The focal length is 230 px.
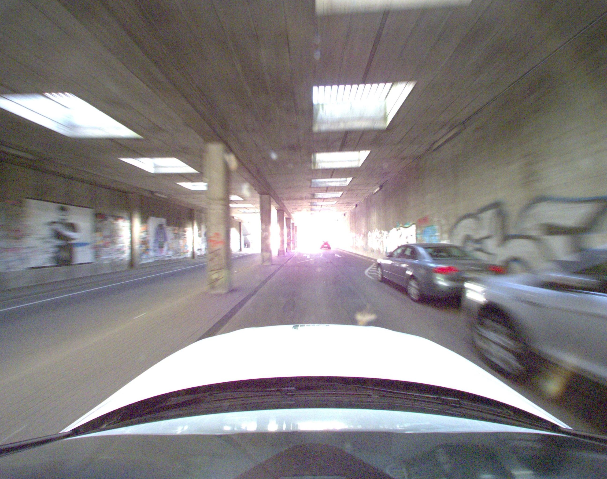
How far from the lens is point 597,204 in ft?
12.3

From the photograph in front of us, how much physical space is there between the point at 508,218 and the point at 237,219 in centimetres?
3128

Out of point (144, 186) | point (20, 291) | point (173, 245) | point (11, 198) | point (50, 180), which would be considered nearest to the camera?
point (20, 291)

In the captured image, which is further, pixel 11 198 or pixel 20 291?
pixel 11 198

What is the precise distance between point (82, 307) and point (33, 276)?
231 inches

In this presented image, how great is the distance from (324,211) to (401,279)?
2117 centimetres

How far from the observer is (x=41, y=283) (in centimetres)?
896

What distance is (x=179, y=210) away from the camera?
18.8 meters

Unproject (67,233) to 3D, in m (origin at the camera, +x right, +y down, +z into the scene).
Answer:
(-10.64, -0.20, 10.07)

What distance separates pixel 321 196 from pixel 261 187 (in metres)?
7.71

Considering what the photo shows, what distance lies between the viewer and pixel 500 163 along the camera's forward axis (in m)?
5.69

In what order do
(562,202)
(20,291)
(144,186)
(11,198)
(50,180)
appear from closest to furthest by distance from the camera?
(562,202), (20,291), (11,198), (50,180), (144,186)

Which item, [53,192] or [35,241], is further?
[53,192]

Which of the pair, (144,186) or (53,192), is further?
(144,186)

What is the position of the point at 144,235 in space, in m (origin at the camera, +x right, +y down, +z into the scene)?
(-10.54, -0.18, 14.64)

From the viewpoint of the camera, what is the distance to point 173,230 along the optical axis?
17.8 meters

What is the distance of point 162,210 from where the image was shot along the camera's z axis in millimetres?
16540

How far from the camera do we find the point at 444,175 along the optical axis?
8055 millimetres

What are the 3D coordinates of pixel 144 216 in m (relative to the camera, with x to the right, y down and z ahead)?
(-10.60, -1.40, 14.72)

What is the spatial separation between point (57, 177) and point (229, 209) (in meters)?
9.14

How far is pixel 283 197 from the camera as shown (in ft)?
57.1

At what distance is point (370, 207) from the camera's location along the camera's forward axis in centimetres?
1776

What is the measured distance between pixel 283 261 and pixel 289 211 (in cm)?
1180
